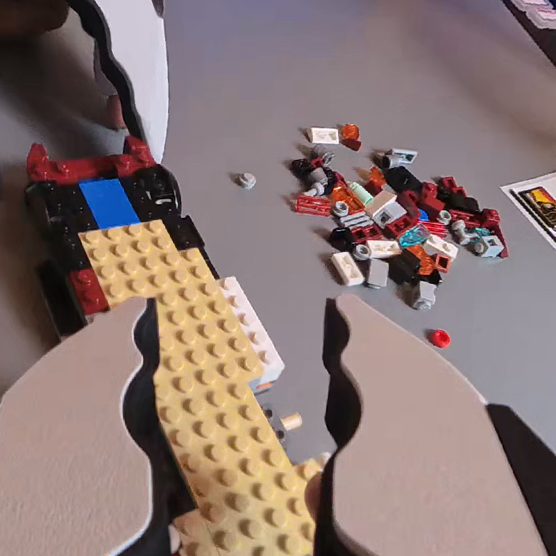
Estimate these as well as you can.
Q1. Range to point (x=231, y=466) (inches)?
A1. 6.3 in

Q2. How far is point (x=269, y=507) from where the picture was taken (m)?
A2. 0.155 m

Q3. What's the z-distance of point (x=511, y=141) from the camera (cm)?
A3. 37.8 cm

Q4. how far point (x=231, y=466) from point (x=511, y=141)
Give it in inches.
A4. 12.0 in

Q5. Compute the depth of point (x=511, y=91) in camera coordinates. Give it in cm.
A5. 42.2 cm

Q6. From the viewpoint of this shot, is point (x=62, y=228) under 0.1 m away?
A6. No

